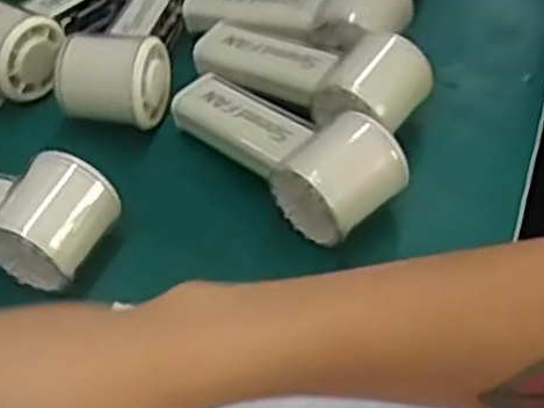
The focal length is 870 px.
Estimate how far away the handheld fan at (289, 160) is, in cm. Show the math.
Opposite edges: (202, 76), (366, 220)
Actual size ≈ 12.8 cm
Size in pixels = sqrt((366 - 202)^2 + (220 - 76)^2) = 218 px
Depth = focal length * actual size / size in pixels = 870 * 12.8 / 218 = 51.1 cm
